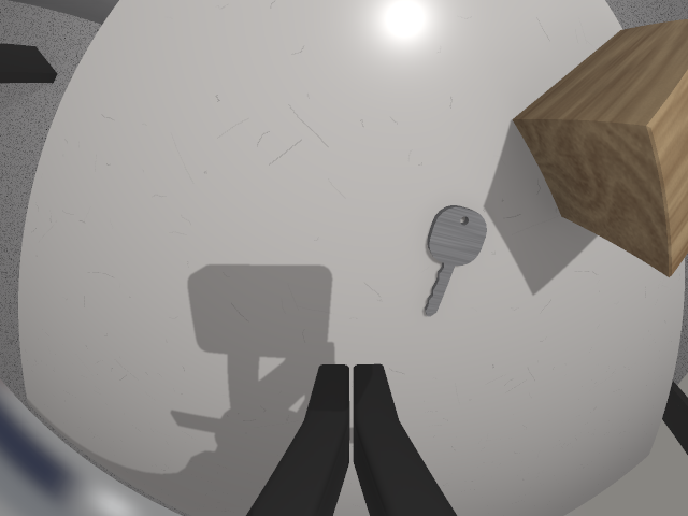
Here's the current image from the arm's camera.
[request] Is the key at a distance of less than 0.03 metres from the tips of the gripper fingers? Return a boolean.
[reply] False
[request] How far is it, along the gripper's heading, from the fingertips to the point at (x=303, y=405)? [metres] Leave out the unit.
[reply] 0.063
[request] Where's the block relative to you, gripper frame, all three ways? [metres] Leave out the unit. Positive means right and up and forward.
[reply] [0.077, 0.079, 0.001]
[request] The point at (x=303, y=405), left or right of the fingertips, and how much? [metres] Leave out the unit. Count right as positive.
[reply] -0.029
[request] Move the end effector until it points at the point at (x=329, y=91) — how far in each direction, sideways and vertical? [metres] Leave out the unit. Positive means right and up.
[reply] [-0.009, 0.091]
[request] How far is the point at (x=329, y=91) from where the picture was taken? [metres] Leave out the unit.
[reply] 0.103
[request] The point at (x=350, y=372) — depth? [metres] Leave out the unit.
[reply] 0.159
